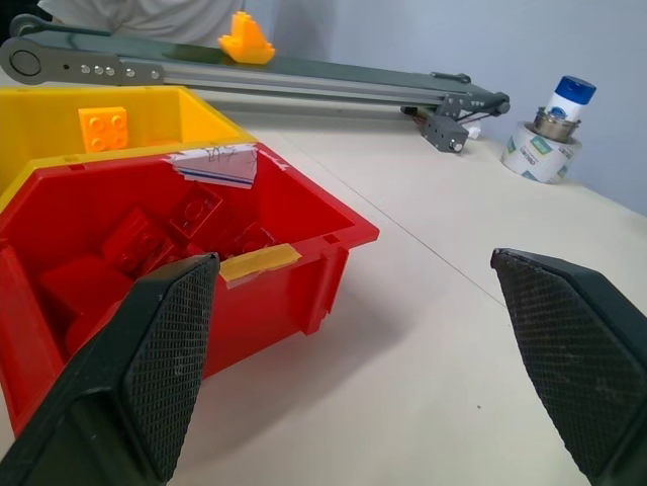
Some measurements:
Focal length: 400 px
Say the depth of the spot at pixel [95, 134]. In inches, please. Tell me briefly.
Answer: The estimated depth of the spot at pixel [95, 134] from the camera is 12.2 in.
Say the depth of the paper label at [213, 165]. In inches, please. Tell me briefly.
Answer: The estimated depth of the paper label at [213, 165] from the camera is 9.9 in.
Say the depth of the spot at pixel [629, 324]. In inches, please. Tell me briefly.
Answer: The estimated depth of the spot at pixel [629, 324] from the camera is 2.5 in.
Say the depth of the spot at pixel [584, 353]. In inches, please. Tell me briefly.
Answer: The estimated depth of the spot at pixel [584, 353] from the camera is 2.7 in.
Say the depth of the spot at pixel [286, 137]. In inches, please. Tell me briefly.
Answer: The estimated depth of the spot at pixel [286, 137] from the camera is 20.2 in.
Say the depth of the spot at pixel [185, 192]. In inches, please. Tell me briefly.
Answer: The estimated depth of the spot at pixel [185, 192] from the camera is 9.8 in.
